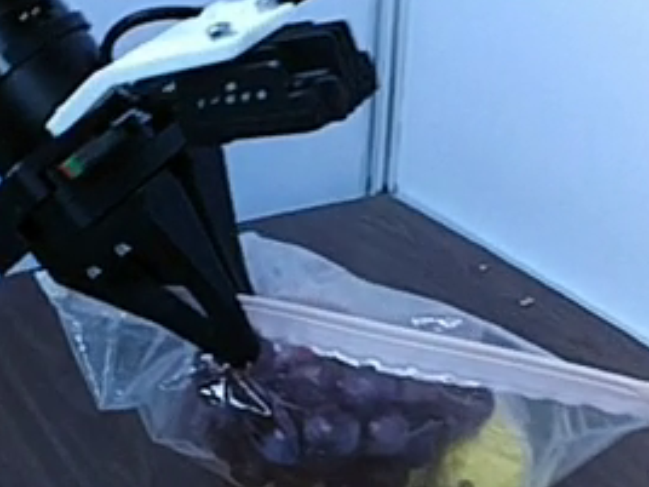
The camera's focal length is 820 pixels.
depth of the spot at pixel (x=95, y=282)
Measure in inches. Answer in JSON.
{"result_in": 11.3}
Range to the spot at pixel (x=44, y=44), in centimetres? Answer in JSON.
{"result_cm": 25.4}
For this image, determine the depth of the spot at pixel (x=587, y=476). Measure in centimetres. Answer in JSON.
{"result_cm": 49.7}
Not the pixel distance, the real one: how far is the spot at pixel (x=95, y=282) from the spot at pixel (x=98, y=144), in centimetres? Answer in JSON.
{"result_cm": 6.2}
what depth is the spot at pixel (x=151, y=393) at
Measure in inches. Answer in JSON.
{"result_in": 12.9}
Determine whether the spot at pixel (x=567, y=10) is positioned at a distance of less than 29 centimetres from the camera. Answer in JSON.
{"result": false}
